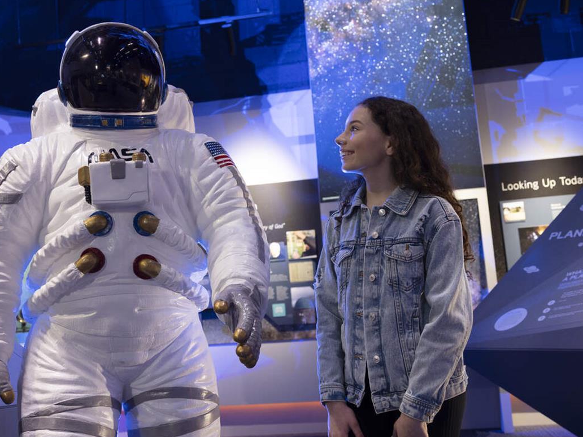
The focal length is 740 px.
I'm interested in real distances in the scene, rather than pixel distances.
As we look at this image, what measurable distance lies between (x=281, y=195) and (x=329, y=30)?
1468 mm

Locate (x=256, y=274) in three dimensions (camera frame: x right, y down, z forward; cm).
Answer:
(-9, 13, 180)

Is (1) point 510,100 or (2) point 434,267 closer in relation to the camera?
(2) point 434,267

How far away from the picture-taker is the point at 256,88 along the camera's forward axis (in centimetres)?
646

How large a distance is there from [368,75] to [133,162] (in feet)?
12.1

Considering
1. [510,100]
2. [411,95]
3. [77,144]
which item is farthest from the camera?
[510,100]

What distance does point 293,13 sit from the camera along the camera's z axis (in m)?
6.46

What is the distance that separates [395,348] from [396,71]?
12.7 feet

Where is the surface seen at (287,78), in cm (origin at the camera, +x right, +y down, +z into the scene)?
(-3, -123, 642)

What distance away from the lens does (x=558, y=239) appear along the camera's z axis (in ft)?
9.43

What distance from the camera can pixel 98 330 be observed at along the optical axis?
1.73 metres

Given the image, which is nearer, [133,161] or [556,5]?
[133,161]

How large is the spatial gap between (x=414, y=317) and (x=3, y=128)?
504 centimetres

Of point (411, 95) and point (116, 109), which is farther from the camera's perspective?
point (411, 95)

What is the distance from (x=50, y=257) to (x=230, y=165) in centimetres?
53

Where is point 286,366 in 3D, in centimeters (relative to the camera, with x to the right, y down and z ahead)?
(-4, 105, 533)

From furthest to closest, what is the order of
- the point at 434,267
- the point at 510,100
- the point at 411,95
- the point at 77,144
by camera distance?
the point at 510,100 > the point at 411,95 > the point at 77,144 > the point at 434,267

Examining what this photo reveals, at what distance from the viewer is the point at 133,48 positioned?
6.51ft

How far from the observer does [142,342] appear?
1754 millimetres

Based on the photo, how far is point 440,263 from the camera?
1605mm

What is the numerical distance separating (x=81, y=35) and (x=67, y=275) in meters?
0.69

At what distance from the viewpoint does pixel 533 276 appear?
2852mm

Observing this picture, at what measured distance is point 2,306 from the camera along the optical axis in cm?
175
